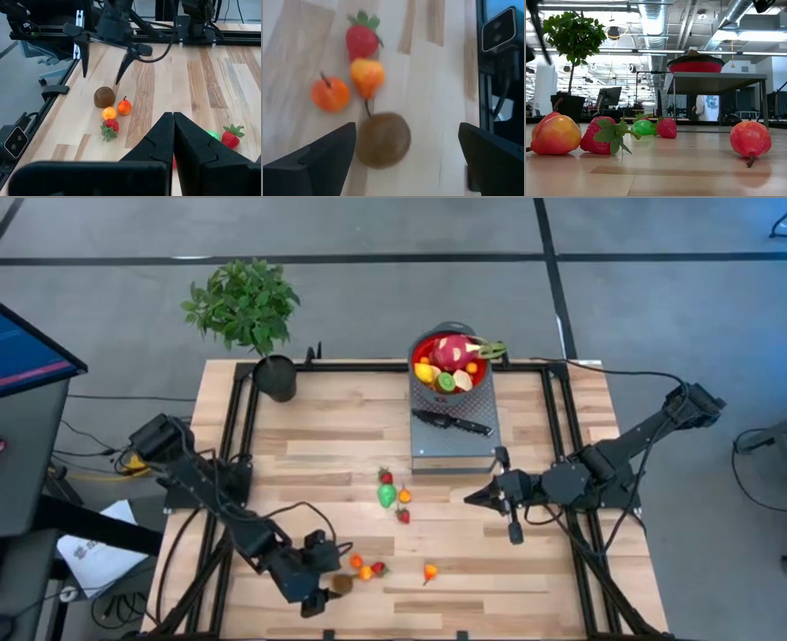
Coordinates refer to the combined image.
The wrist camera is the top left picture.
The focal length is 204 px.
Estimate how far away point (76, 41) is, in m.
0.40
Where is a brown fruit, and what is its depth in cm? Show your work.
Position in the image: (103, 96)
Edge pixels: (93, 97), (115, 97)
Span in pixels = 115 - 93 = 22 px
Physical span ~ 4.7 cm
Distance from the camera = focal length * physical span / span in pixels = 204 * 4.7 / 22 = 43.6 cm
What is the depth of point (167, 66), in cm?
58.7
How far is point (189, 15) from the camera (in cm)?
65.3
